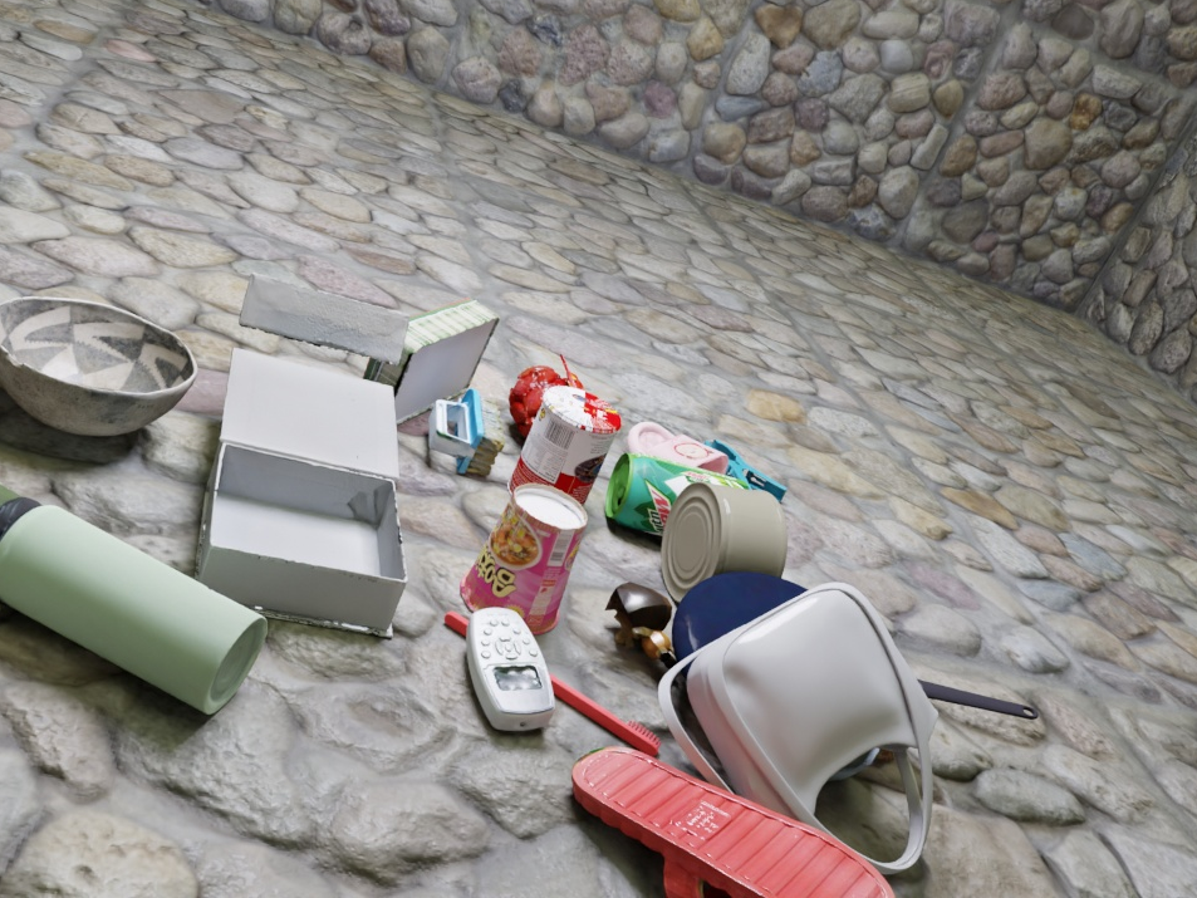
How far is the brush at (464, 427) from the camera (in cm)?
126.7
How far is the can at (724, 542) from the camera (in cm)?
116.1
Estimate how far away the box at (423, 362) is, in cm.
129.9
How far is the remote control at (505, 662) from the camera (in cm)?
93.3
